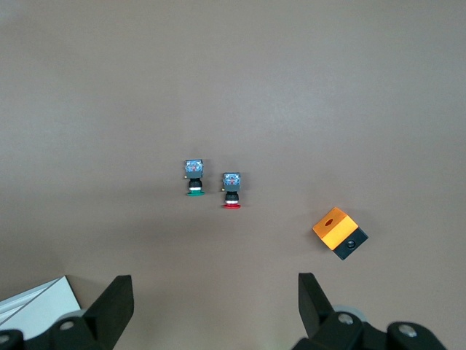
- the tiny yellow-capped push button at column 337, row 230 depth (from camera) (cm): 55.8
- the tiny yellow-capped push button at column 337, row 230 est. width (cm): 8.8
